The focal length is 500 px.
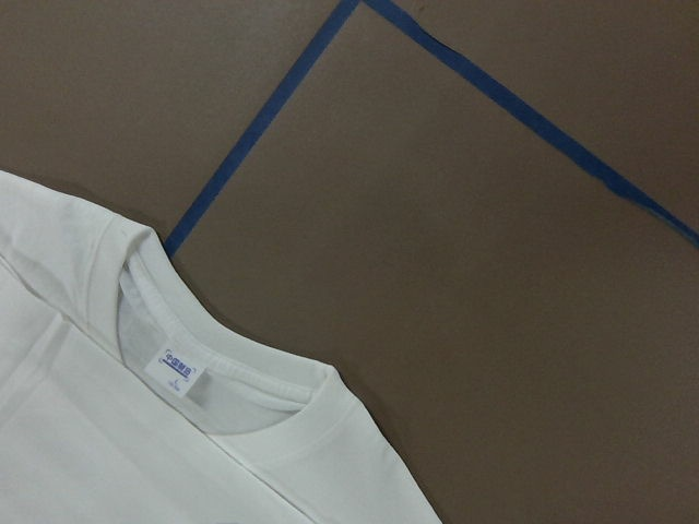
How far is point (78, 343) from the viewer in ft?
1.108

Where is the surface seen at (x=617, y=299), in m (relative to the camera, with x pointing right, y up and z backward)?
(0.151, -0.022, -0.285)

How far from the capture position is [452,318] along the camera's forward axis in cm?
30.1

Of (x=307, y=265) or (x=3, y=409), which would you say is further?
(x=3, y=409)

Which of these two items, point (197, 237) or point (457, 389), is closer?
point (457, 389)

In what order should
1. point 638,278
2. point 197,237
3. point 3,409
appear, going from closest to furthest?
point 638,278
point 197,237
point 3,409

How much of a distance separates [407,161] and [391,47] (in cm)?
6.8

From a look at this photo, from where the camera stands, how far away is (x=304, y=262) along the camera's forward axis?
1.028 ft

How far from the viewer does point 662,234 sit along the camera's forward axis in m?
0.280

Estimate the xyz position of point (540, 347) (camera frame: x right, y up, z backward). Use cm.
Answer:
(11.0, -5.1, -29.4)

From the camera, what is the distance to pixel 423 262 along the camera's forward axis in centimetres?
30.2

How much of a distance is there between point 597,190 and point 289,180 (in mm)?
179

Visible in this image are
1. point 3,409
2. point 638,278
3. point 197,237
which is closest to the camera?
point 638,278

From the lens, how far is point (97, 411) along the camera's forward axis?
33.7cm

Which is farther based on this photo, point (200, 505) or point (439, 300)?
point (200, 505)

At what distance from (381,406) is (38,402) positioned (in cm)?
23.6

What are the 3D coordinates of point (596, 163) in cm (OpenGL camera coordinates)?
(13.8, 5.5, -28.4)

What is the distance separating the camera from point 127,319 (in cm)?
33.0

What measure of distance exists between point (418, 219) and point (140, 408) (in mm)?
218

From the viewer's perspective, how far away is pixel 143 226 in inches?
12.72

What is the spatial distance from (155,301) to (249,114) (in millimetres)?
134

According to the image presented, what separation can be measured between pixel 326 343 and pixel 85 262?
0.169 meters

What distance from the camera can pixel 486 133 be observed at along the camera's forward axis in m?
0.293
